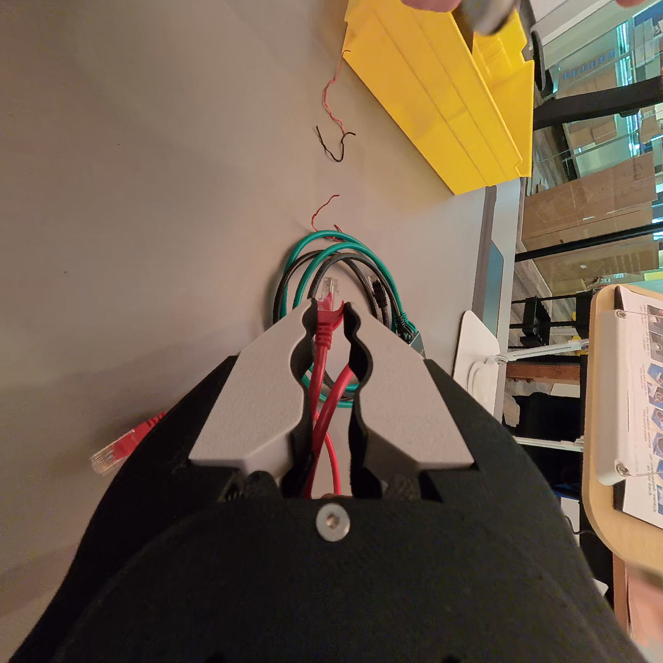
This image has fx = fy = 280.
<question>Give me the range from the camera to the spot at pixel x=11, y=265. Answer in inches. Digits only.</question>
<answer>5.4</answer>
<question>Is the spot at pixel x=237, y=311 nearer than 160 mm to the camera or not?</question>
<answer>No.</answer>
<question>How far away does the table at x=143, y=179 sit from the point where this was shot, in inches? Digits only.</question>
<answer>7.0</answer>
